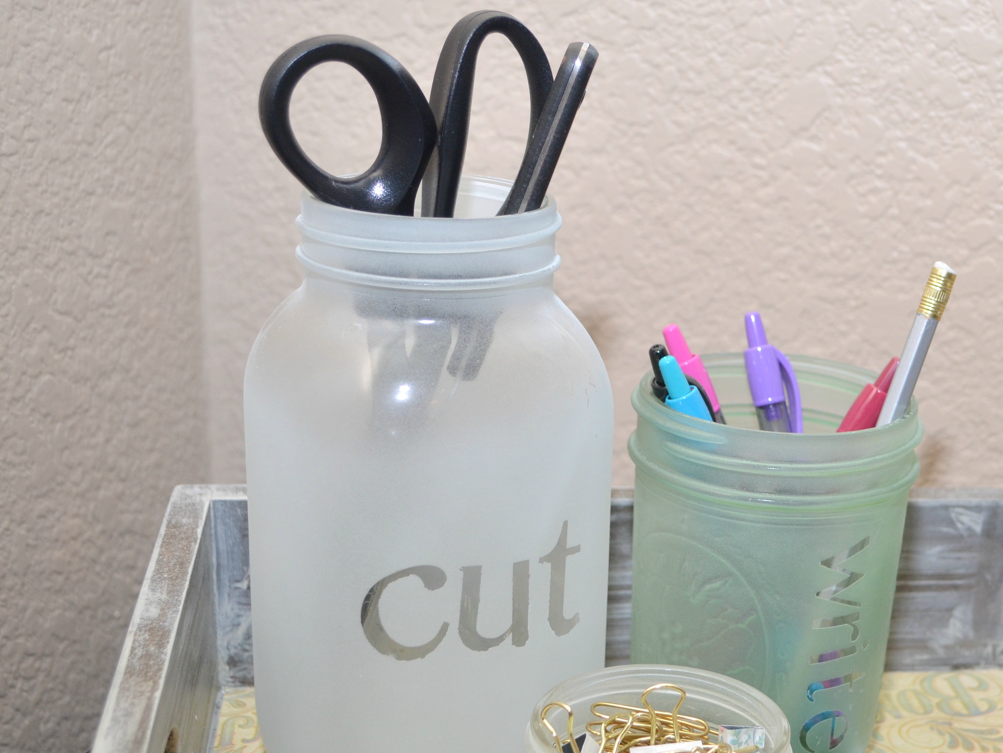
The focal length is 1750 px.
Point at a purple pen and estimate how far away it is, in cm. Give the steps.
Location: (771, 382)
Edge pixels: (750, 312), (788, 431)
Apparent span = √((788 - 750)² + (431 - 312)²) = 125 px
True span ≈ 3.9 cm
Depth = focal length · true span / apparent span = 1750 · 3.9 / 125 = 54.6 cm
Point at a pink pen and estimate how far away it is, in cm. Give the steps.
Location: (691, 366)
Edge pixels: (667, 325), (723, 422)
Apparent span = √((723 - 667)² + (422 - 325)²) = 112 px
True span ≈ 3.5 cm
Depth = focal length · true span / apparent span = 1750 · 3.5 / 112 = 54.7 cm
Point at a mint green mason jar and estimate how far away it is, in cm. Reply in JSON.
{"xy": [774, 553], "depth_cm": 51.6}
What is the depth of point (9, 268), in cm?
53.8
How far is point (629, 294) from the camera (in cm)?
65.0
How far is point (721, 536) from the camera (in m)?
0.52
